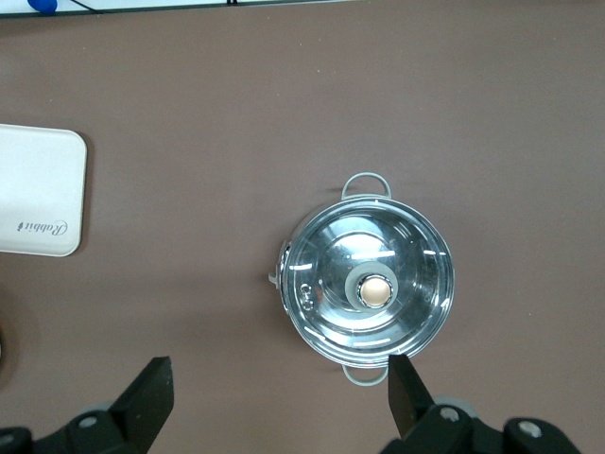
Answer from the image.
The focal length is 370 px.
### Do I correct left or right to get aligned with the pot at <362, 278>?
I'd say right.

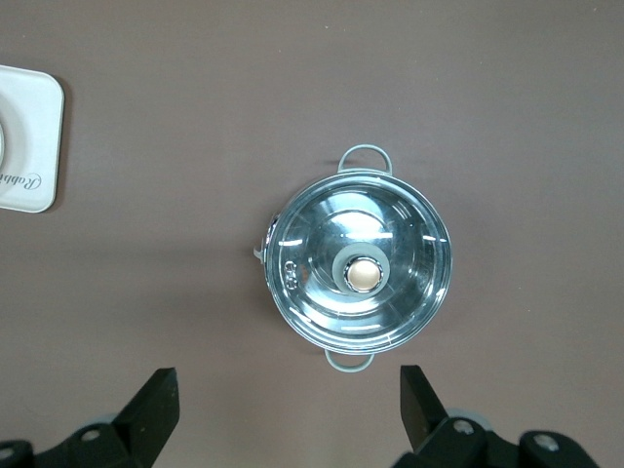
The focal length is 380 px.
### Do I correct left or right to get aligned with the pot at <354, 255>?
I'd say right.

